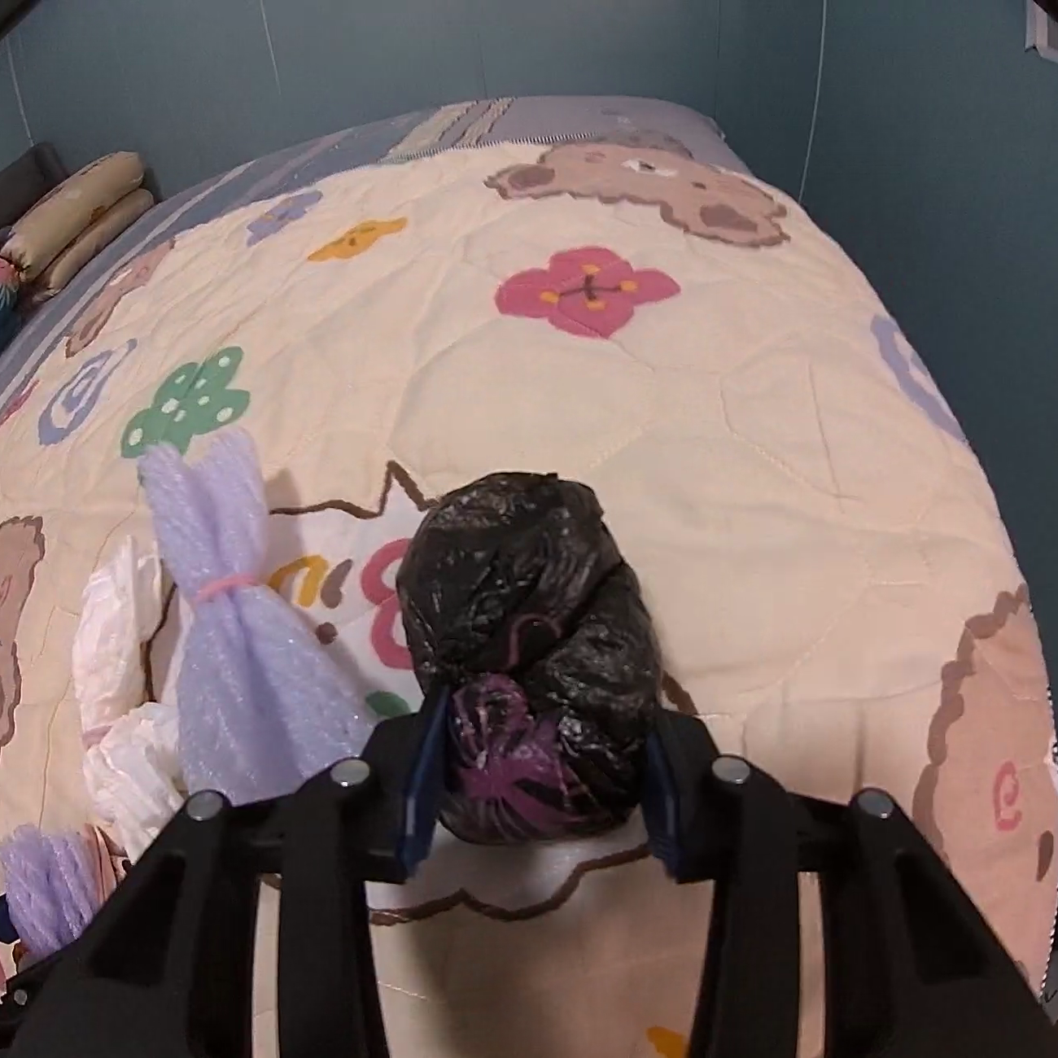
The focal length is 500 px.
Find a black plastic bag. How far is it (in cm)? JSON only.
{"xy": [518, 592], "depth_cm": 9.4}
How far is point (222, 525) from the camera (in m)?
0.142
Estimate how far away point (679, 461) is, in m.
0.164
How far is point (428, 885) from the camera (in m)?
0.111
